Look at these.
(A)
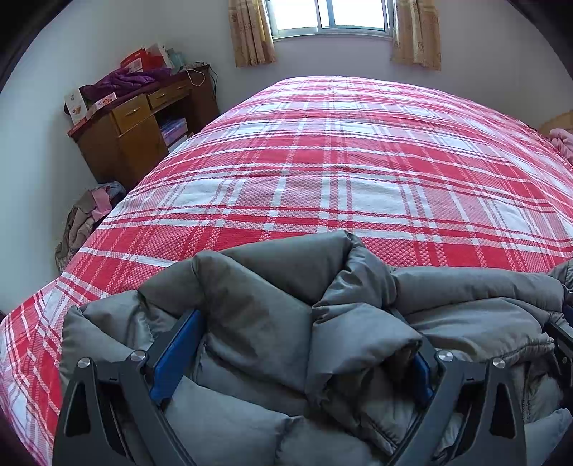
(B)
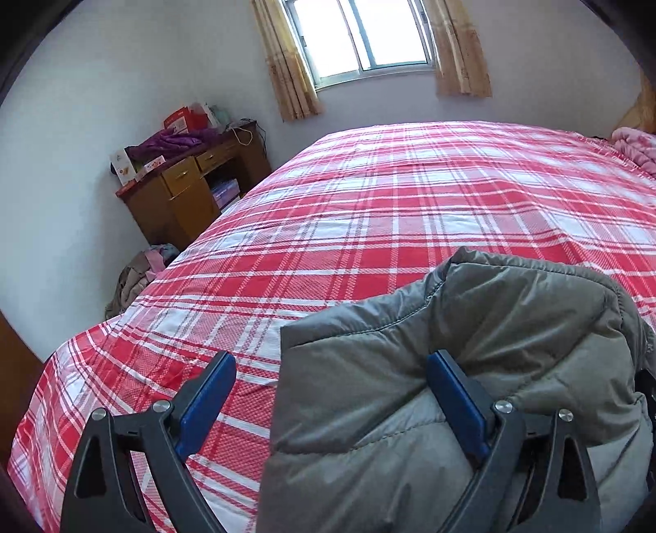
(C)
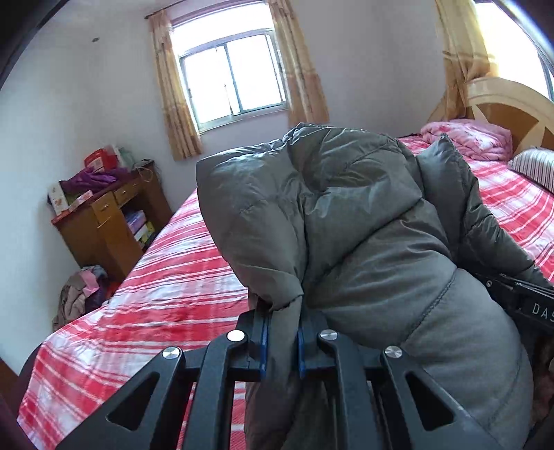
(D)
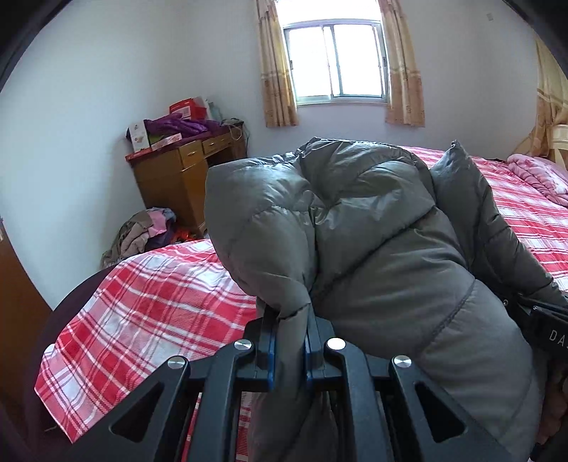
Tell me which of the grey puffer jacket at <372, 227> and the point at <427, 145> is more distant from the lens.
The point at <427, 145> is the farther one.
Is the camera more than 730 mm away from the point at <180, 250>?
No
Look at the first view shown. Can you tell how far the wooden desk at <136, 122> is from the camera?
The wooden desk at <136, 122> sits about 923 mm away.
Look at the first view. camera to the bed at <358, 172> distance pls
Roughly 190 mm.
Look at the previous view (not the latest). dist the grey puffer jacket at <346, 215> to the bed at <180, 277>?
The distance is about 397 mm.
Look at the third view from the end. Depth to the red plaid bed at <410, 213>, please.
Maybe 315 mm.
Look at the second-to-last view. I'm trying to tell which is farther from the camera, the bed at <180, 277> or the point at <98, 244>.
The point at <98, 244> is deeper.
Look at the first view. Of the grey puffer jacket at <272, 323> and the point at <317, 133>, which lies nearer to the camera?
The nearer one is the grey puffer jacket at <272, 323>.
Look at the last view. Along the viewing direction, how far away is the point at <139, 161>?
It's about 1391 mm away.
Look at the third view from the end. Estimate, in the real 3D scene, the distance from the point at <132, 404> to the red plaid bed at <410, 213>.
The distance is about 408 mm.
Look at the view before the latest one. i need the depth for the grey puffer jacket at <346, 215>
Maybe 128 mm.
